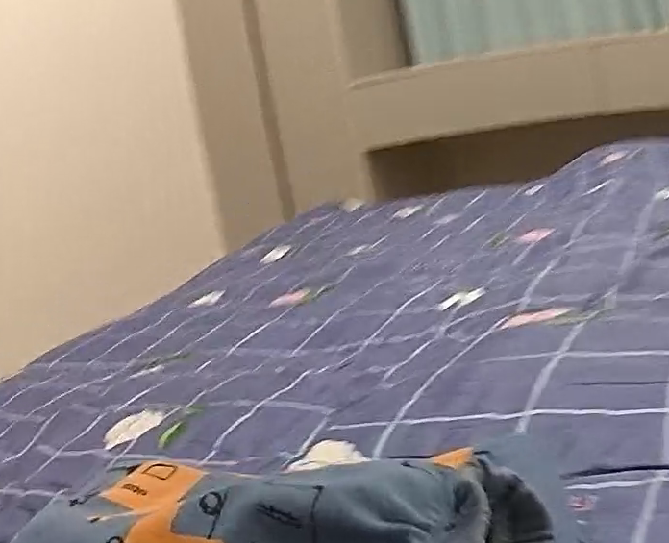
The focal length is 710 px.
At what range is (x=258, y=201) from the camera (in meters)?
2.25

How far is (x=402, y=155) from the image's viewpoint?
7.094ft

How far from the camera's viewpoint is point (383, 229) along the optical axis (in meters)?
1.15

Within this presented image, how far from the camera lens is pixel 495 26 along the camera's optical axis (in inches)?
88.99

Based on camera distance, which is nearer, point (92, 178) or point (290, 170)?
point (92, 178)

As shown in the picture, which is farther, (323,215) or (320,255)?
(323,215)

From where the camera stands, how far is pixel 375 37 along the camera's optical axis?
7.265ft

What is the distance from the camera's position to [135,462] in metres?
0.42

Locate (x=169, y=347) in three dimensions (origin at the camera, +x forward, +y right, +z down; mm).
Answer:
(699, -166, 71)

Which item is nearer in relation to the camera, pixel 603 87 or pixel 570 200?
pixel 570 200

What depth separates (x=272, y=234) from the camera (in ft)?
4.59

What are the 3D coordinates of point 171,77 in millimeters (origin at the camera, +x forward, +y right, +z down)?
(2193, -533, -626)

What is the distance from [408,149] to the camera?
2.16 meters

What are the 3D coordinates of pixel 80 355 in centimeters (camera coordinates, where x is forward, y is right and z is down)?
(77.1, -29.1, 8.4)

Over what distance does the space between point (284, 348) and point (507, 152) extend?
1.57 metres

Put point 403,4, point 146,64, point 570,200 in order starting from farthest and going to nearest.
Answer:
1. point 403,4
2. point 146,64
3. point 570,200

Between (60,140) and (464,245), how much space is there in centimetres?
133.9

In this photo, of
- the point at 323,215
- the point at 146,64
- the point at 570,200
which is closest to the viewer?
the point at 570,200

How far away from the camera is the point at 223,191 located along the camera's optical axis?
2.30 metres

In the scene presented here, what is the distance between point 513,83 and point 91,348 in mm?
1415

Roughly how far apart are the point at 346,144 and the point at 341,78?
0.648ft

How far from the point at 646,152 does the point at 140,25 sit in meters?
1.57

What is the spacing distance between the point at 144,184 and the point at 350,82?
2.171 feet
